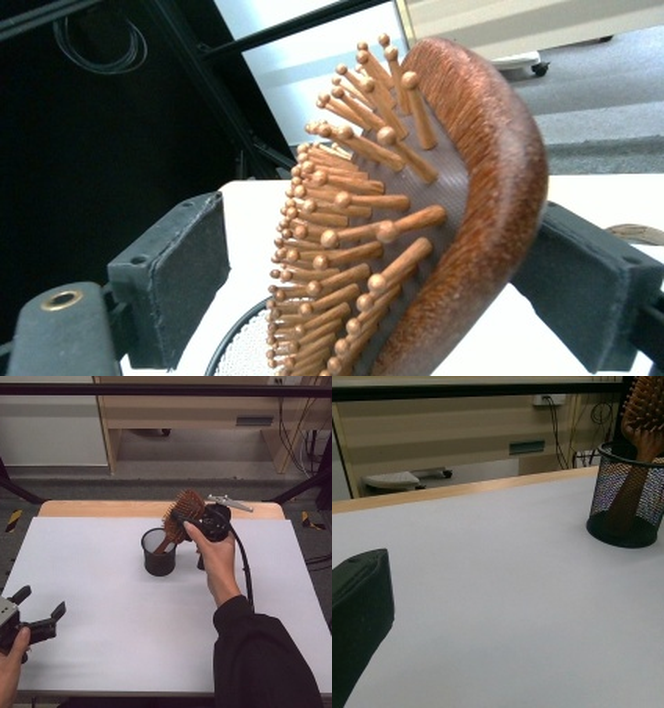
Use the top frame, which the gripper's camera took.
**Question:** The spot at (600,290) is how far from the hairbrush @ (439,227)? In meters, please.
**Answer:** Approx. 0.04 meters.

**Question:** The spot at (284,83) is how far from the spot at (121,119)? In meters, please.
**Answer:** Approx. 0.69 meters.

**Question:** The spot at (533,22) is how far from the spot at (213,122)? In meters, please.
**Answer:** Approx. 1.25 meters.

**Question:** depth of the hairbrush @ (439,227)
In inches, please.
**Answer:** Approx. 2 inches.

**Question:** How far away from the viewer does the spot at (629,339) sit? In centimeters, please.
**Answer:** Approx. 6 centimeters.

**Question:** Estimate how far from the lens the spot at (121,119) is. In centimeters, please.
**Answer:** Approx. 123 centimeters.

